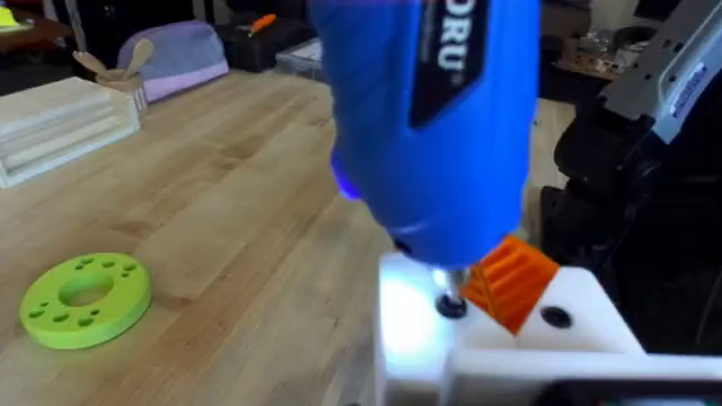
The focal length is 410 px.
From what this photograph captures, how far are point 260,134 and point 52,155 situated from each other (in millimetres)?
262

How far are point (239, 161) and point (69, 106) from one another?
22.3cm

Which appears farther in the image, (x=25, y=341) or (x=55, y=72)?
(x=55, y=72)

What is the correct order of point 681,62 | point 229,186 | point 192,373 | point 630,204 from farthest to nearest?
1. point 229,186
2. point 630,204
3. point 681,62
4. point 192,373

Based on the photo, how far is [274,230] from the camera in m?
0.450

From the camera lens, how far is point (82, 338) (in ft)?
1.016

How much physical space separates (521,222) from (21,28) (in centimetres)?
151.9

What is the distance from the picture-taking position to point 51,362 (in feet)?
0.999

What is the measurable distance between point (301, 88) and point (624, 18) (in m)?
1.720

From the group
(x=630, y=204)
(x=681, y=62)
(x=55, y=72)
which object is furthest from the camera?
(x=55, y=72)

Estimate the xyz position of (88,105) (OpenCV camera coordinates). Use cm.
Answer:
(-35.9, -13.6, 54.7)

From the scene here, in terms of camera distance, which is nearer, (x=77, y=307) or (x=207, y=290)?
(x=77, y=307)

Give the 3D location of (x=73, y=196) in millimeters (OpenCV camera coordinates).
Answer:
(-323, -12, 467)

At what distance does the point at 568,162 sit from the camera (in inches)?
16.07

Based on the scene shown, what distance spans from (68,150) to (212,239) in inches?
10.25

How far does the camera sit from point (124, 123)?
23.14 inches

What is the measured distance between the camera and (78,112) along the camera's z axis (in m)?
0.535

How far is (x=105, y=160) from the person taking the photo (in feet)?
1.740

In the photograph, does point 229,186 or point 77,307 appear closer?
point 77,307

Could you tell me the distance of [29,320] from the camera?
310 mm

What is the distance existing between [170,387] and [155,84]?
0.530 m

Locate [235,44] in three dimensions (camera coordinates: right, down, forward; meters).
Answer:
(-0.244, -0.323, 0.816)

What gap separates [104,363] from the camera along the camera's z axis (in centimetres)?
30.8
